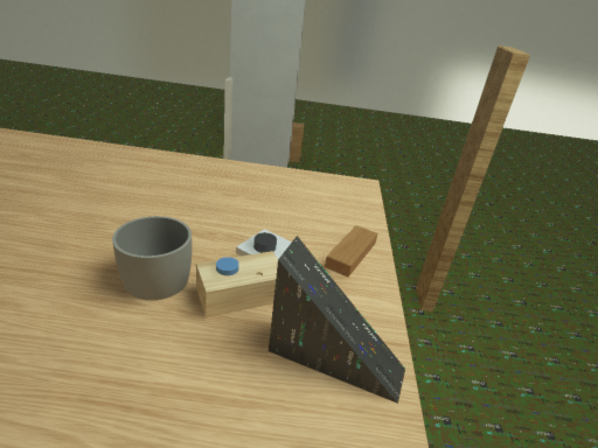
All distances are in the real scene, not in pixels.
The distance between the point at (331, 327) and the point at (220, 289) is 13.8 cm.
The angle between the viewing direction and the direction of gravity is 59°.
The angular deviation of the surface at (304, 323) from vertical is 0°.
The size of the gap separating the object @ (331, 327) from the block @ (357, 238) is 11.8 cm.
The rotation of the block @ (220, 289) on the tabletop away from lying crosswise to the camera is 24°.
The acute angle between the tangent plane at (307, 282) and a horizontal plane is 41°.
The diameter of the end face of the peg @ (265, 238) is 3.2 cm.
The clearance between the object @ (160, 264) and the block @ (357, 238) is 18.0 cm.
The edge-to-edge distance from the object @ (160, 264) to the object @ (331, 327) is 12.9 cm.
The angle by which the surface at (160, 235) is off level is 87°.
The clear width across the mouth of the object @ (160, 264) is 8.1 cm.
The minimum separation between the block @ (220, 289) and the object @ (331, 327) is 3.5 cm.
